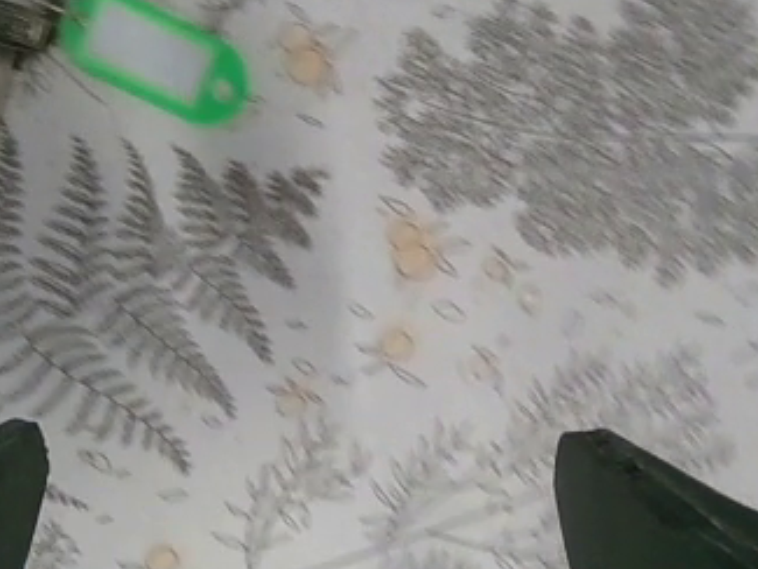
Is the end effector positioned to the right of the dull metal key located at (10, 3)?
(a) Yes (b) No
(a) Yes
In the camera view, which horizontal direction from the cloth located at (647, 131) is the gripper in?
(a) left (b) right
(a) left
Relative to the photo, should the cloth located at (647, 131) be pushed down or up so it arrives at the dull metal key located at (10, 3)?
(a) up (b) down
(a) up
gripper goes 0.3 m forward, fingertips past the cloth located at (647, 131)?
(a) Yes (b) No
(a) Yes
